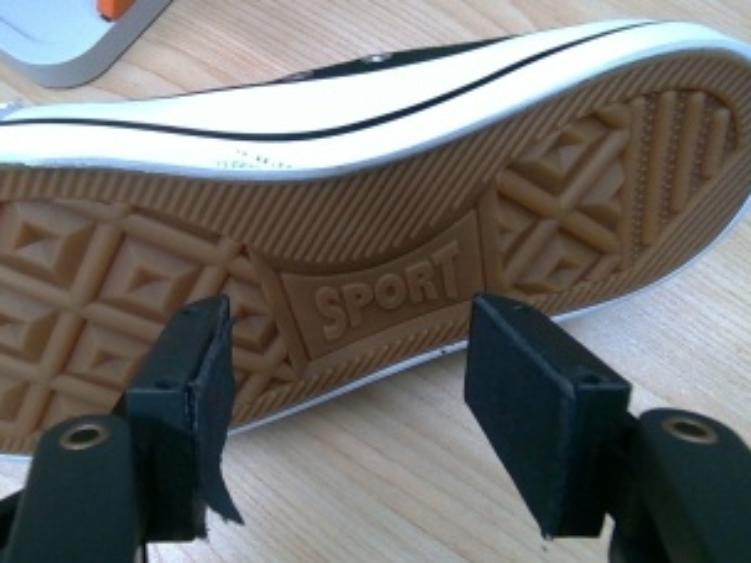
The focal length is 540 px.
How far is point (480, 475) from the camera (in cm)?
15.9
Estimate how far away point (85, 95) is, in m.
0.197
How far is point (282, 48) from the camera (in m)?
0.201
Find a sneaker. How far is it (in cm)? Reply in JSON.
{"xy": [529, 166], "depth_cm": 11.8}
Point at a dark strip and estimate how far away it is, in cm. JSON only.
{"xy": [292, 137], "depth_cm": 11.3}
